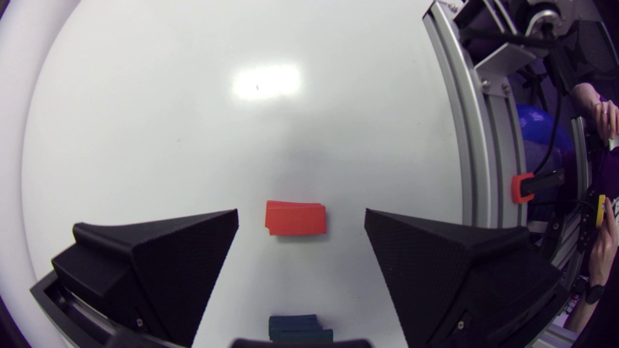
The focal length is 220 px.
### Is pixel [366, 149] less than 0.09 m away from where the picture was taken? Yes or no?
No.

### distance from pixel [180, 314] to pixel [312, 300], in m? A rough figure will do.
0.14 m.

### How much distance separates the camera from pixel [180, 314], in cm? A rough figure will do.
5 cm.

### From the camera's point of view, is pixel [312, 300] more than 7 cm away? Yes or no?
Yes.

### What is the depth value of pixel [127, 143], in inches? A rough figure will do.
7 in.

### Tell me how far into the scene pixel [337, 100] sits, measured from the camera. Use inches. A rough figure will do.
7 in.

